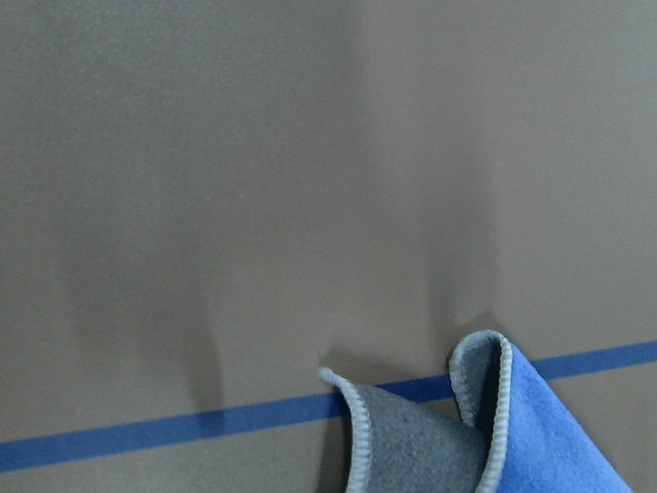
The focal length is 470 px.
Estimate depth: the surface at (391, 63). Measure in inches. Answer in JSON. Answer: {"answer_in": 7.1}
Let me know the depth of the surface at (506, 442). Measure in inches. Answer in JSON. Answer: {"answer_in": 6.7}
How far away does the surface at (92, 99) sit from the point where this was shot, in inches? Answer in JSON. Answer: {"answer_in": 6.1}
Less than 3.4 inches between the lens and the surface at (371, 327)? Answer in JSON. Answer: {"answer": false}
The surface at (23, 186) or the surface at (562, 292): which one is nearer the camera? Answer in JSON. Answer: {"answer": "surface at (23, 186)"}
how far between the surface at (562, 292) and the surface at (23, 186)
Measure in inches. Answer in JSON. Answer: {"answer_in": 8.4}
